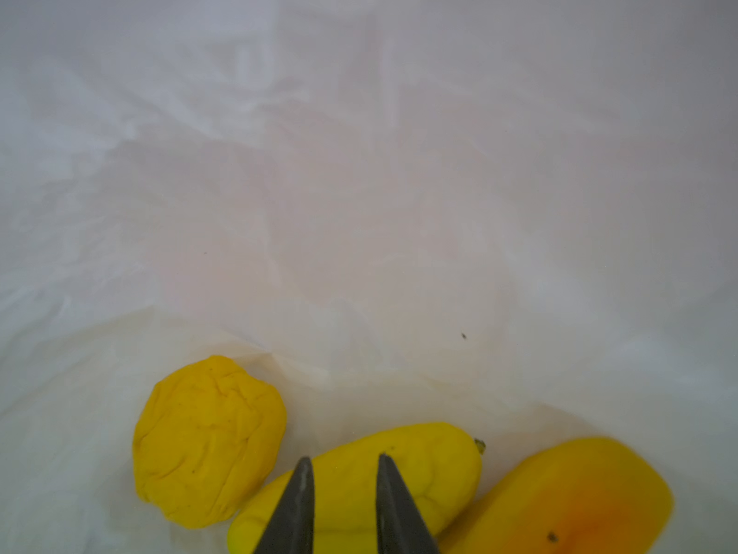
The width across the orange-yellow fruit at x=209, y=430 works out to 6.7 cm.
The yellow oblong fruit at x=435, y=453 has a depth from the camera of 15.9 cm.
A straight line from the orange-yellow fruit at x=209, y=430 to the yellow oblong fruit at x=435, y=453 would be 11.0 cm long.
